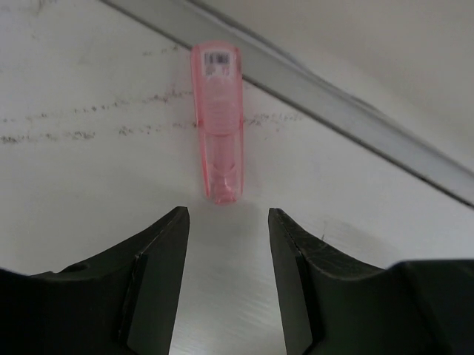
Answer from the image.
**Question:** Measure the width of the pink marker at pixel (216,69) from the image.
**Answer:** Probably around 2.6 centimetres.

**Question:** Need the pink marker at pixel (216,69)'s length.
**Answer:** My estimate is 9.5 centimetres.

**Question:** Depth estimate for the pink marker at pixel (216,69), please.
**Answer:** Somewhere near 15.5 centimetres.

